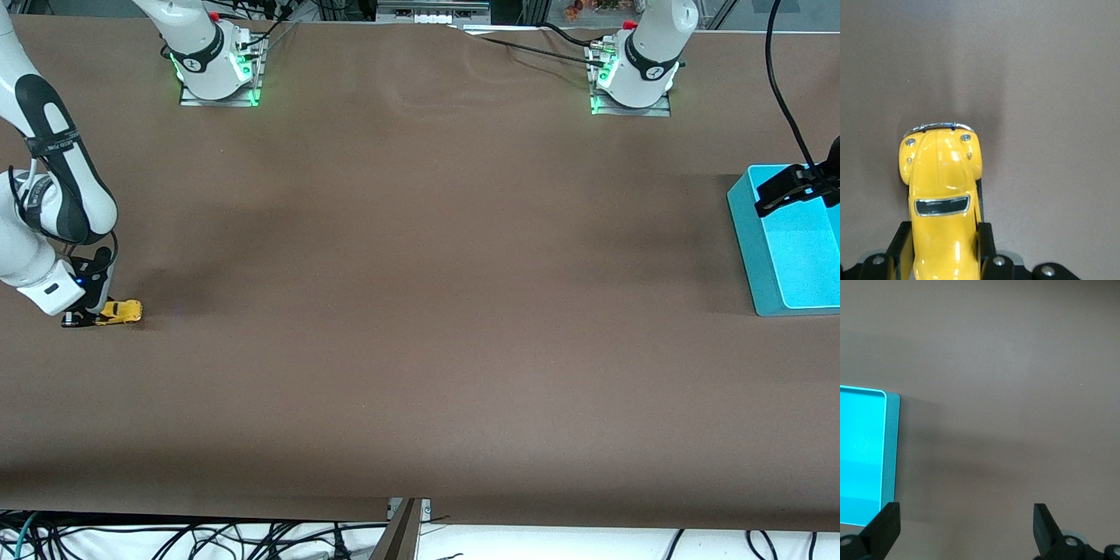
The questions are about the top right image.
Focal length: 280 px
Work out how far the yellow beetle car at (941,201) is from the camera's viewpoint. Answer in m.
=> 0.145 m.
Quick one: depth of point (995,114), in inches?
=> 6.7 in.
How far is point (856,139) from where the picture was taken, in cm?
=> 15.9 cm.
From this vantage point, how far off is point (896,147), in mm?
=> 164 mm.
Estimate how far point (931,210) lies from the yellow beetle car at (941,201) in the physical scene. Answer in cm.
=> 0.7 cm.
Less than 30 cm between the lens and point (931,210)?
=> Yep.
